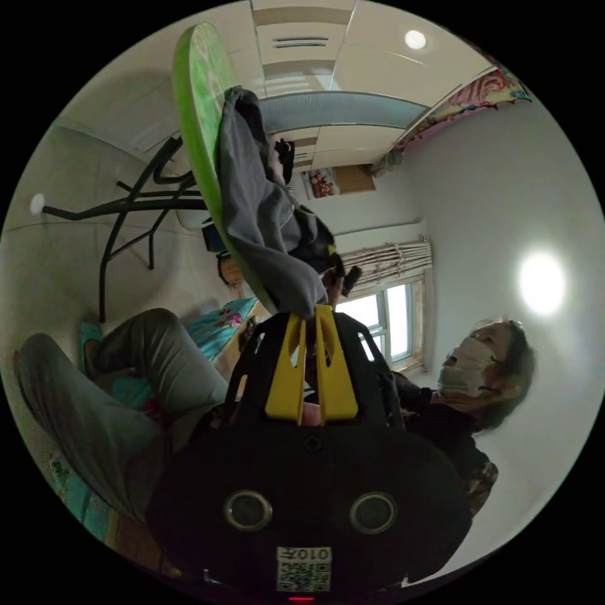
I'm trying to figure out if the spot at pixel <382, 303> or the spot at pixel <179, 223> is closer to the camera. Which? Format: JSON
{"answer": "spot at pixel <179, 223>"}
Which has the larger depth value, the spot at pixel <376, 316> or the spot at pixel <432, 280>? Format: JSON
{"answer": "spot at pixel <376, 316>"}
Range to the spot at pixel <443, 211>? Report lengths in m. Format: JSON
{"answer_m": 2.01}
